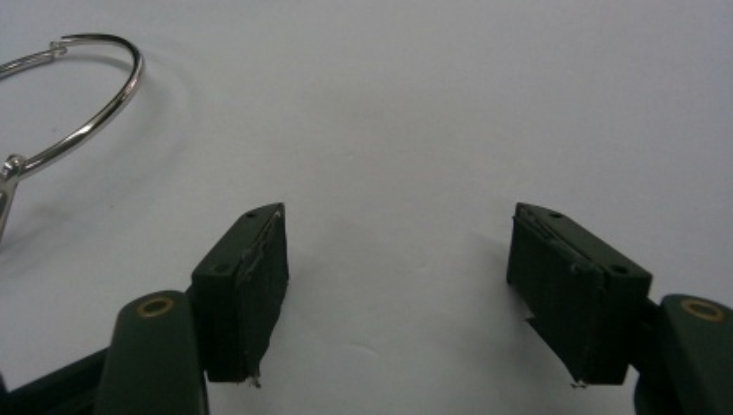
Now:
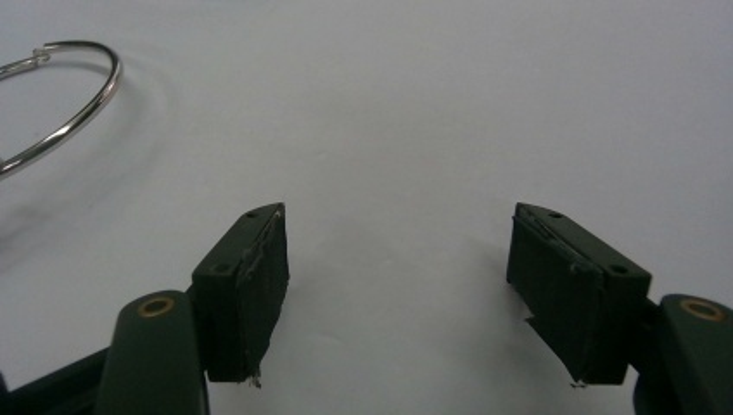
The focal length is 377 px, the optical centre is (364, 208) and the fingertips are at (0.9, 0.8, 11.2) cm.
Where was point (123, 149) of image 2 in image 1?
[144, 148]
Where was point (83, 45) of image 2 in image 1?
[102, 39]
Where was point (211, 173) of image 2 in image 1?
[233, 173]
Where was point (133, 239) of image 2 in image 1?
[154, 241]
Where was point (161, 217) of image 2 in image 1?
[182, 218]
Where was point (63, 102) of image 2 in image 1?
[81, 98]
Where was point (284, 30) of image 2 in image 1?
[303, 26]
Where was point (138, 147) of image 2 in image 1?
[160, 146]
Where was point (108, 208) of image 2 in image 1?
[129, 209]
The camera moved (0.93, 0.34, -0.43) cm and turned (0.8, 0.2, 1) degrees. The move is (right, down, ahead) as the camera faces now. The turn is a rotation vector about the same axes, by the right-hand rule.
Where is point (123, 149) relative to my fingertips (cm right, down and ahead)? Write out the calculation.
In image 1: (144, 148)
Lens distortion: small
Corrected for the turn = (144, 148) rotated by (-0.8, -0.2, -1) degrees = (142, 157)
Disparity in x = 142 - 123 = 19 px
Pixels from centre = 142 - 364 = -222 px
Depth = (focal length · move right - pixels from centre · move ahead) / disparity = (377 · 0.93 - (-222) · (-0.43)) / 19 = (350.61 - 95.46) / 19 = 255.15 / 19 = 13.4 cm
Right of the camera = (x - centre x) · depth / focal length = (123 - 364) · 13.4 / 377 = -8.6 cm
Down from the camera = (y - centre y) · depth / focal length = (149 - 208) · 13.4 / 377 = -2.1 cm
From the fingertips = (right, down, depth) - fingertips = (-8.6, -2.1, 13.4) - (0.9, 0.8, 11.2) = (-9.5, -2.9, 2.2) cm
Would the fingertips close on that exact spot? no
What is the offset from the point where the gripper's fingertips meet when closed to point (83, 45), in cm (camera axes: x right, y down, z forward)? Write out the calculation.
In image 1: (102, 39)
Lens distortion: small
Corrected for the turn = (102, 39) rotated by (-0.8, -0.2, -1) degrees = (99, 49)
Disparity in x = 99 - 83 = 16 px
Pixels from centre = 99 - 364 = -265 px
Depth = (focal length · move right - pixels from centre · move ahead) / disparity = (377 · 0.93 - (-265) · (-0.43)) / 16 = (350.61 - 113.95) / 16 = 236.66 / 16 = 14.8 cm
Right of the camera ≈ -11.2 cm
Down from the camera ≈ -6.5 cm
From the fingertips = (right, down, depth) - fingertips = (-11.2, -6.5, 14.8) - (0.9, 0.8, 11.2) = (-12.1, -7.3, 3.6) cm
Would the fingertips close on that exact spot? no
